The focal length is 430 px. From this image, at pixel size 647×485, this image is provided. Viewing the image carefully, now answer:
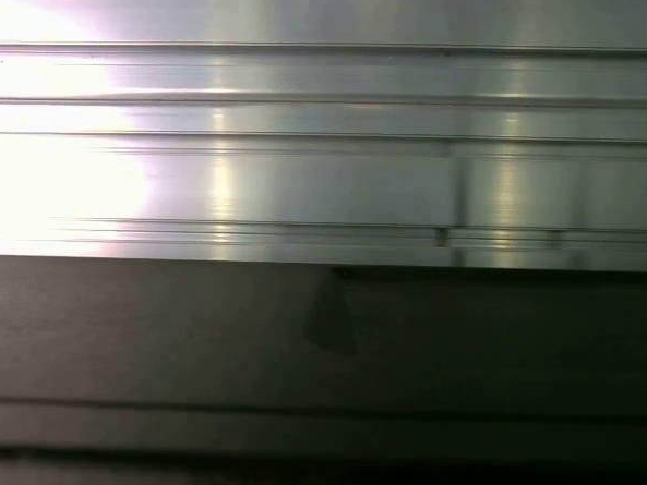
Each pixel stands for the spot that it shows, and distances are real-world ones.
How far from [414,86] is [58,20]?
0.553 ft

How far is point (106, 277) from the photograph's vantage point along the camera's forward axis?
1.043ft

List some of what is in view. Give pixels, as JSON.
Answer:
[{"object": "dark wall", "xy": [326, 339]}]

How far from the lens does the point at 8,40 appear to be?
0.666 feet

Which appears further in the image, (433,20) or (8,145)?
(8,145)

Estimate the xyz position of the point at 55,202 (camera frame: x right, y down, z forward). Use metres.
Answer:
(-0.140, -0.021, 0.225)

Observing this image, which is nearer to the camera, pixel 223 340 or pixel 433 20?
pixel 433 20

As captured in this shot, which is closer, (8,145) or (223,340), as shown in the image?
(8,145)

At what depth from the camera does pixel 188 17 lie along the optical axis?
198 millimetres

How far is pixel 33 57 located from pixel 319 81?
0.447 feet

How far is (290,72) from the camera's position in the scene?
19.7 cm

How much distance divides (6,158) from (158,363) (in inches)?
5.66

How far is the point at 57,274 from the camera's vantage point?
0.319 metres

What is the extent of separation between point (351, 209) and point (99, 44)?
0.142m

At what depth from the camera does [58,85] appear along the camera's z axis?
204mm

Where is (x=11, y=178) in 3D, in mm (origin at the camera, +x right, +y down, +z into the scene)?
(-161, -33, 221)

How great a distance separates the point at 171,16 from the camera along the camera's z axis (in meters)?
0.198

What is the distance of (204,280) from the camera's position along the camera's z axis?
315 mm
